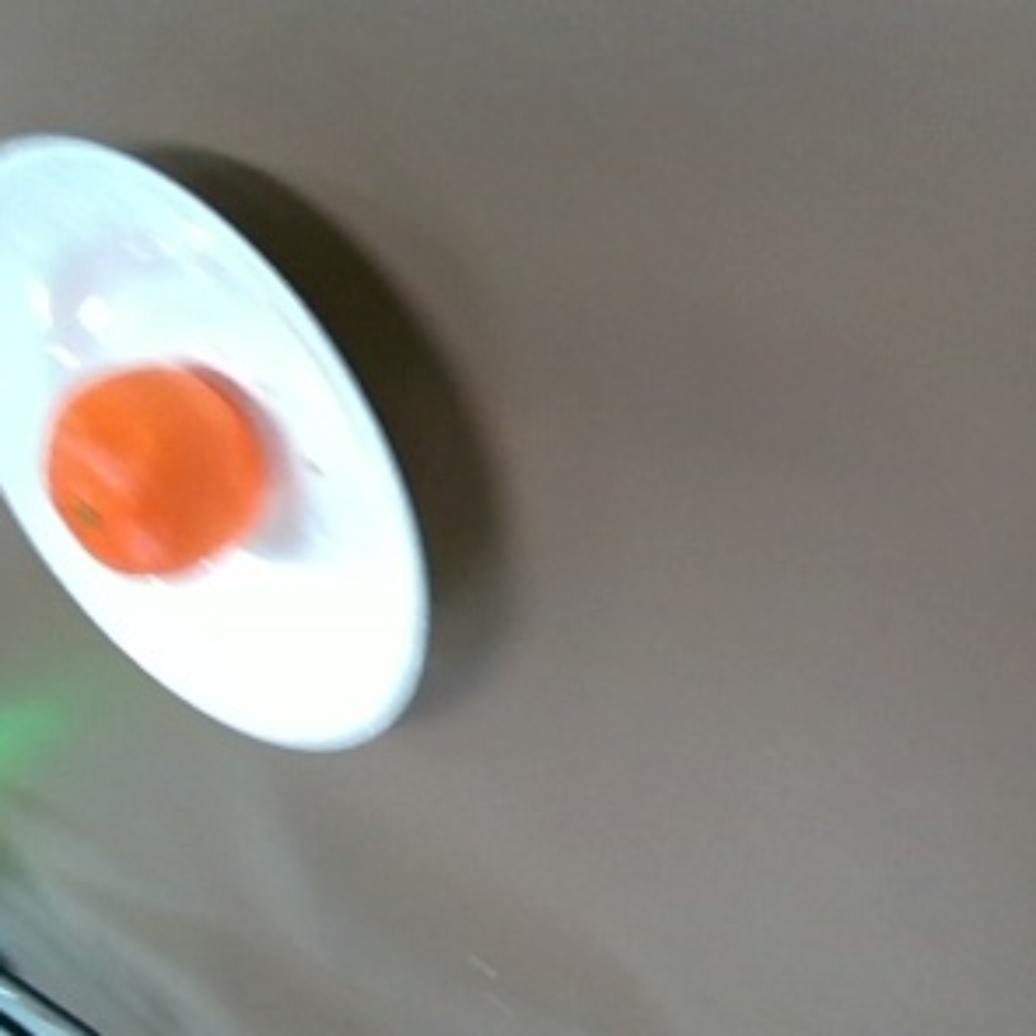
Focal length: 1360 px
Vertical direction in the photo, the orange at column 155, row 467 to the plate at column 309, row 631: down.
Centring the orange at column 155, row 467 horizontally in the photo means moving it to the right.
